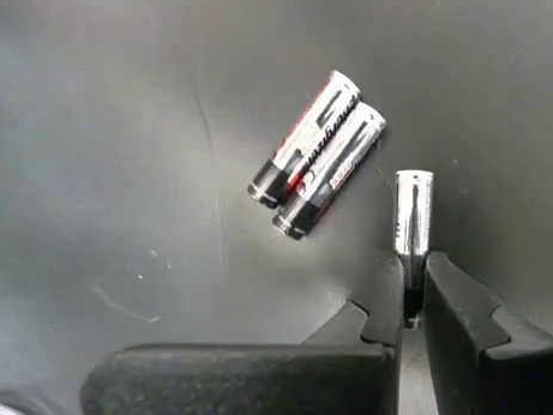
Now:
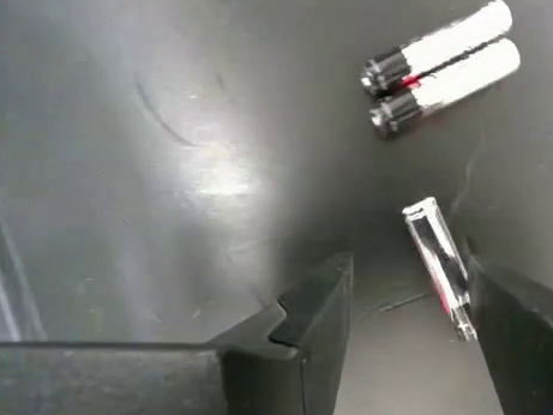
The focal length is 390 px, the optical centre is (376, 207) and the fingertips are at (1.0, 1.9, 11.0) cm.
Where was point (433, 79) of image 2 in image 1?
[312, 175]
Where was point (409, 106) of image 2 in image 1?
[302, 208]
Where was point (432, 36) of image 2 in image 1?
[293, 135]
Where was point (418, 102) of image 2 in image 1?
[308, 201]
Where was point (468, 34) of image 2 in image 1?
[323, 115]
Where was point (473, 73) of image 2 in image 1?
[345, 149]
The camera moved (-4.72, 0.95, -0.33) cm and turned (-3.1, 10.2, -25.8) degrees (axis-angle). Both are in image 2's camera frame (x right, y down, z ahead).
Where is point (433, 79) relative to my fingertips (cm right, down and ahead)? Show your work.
Match in image 1: (312, 175)
Lens distortion: small
Corrected for the turn = (312, 175) rotated by (3.1, -10.2, 25.8) degrees = (266, 111)
Shift in x = 266 - 433 = -167 px
Pixels from centre = 266 - 376 = -110 px
Depth = (focal length · move right - pixels from centre · move ahead) / shift = (390 · (-4.72) - (-110) · (-0.33)) / (-167) = (-1840.8 - 36.3) / (-167) = -1877.1 / (-167) = 11.2 cm
Right of the camera = (x - centre x) · depth / focal length = (433 - 376) · 11.2 / 390 = 1.6 cm
Down from the camera = (y - centre y) · depth / focal length = (79 - 207) · 11.2 / 390 = -3.7 cm
Offset = (right, down, depth) - fingertips = (1.6, -3.7, 11.2) - (1.0, 1.9, 11.0) = (0.6, -5.6, 0.2) cm
Between the fingers? no
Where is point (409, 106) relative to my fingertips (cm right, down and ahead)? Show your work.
Match in image 1: (302, 208)
Lens distortion: small
Corrected for the turn = (302, 208) rotated by (3.1, -10.2, 25.8) degrees = (241, 137)
Shift in x = 241 - 409 = -168 px
Pixels from centre = 241 - 376 = -135 px
Depth = (focal length · move right - pixels from centre · move ahead) / shift = (390 · (-4.72) - (-135) · (-0.33)) / (-168) = (-1840.8 - 44.55) / (-168) = -1885.35 / (-168) = 11.2 cm
Right of the camera = (x - centre x) · depth / focal length = (409 - 376) · 11.2 / 390 = 0.9 cm
Down from the camera = (y - centre y) · depth / focal length = (106 - 207) · 11.2 / 390 = -2.9 cm
Offset = (right, down, depth) - fingertips = (0.9, -2.9, 11.2) - (1.0, 1.9, 11.0) = (-0.1, -4.8, 0.2) cm
Between the fingers? no
